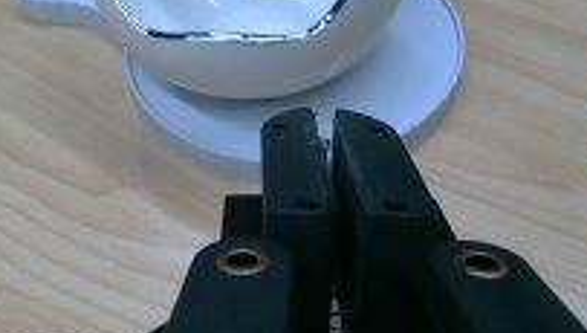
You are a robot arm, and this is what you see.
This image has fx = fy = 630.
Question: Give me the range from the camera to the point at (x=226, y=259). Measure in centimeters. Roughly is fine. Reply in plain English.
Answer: 7 centimetres or so.

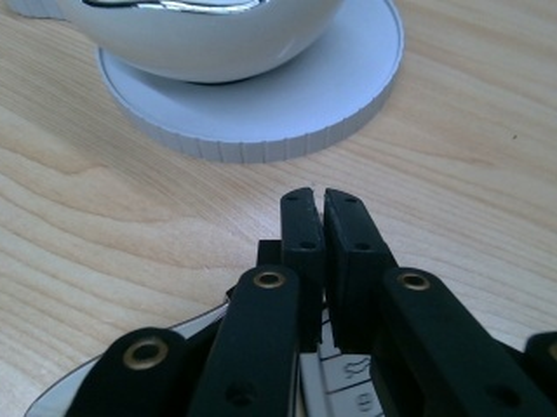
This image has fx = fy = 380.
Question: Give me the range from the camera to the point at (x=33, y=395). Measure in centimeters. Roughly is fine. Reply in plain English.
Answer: 14 centimetres or so.

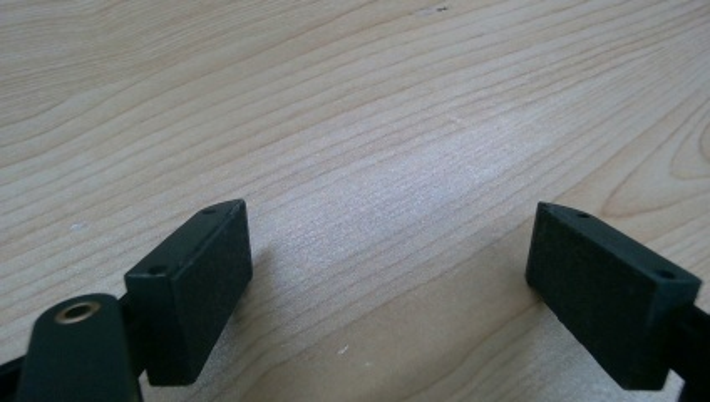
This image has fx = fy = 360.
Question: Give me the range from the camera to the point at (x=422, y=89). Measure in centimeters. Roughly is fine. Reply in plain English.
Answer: 14 centimetres or so.

